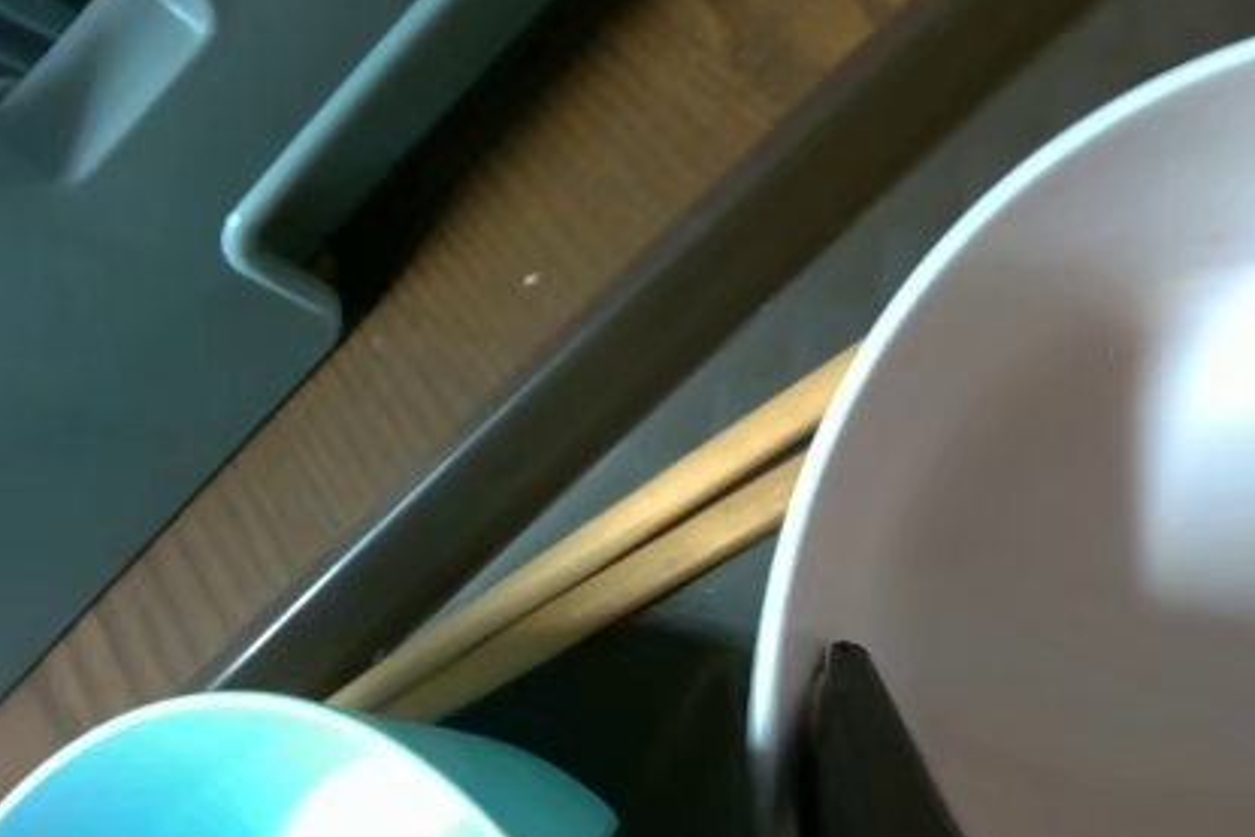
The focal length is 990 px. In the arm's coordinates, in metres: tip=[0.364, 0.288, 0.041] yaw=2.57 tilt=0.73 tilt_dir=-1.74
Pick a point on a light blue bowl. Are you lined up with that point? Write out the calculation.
Light blue bowl: pixel (240, 808)
Going straight down, the gripper lands at: (871, 700)
Offset right in the picture ≈ -0.095 m
Offset up in the picture ≈ -0.018 m
Picture right, in the arm's axes = (cos(yaw), sin(yaw)) = (cos(2.57), sin(2.57)) = (-0.841, 0.541)
Picture up, in the arm's axes = (-sin(yaw), cos(yaw)) = (-0.541, -0.841)
Move = offset right × picture right + offset up × picture up = -0.095 × (-0.841, 0.541) + (-0.018) × (-0.541, -0.841) = (0.090, -0.036) m
Goal = tip + move = (0.364, 0.288) + (0.090, -0.036) = (0.454, 0.252) m
Distance to move = √(0.090² + (-0.036)²) = 0.097 m
Lined up (within 0.02 m)? 0.097 ≥ 0.02, so no
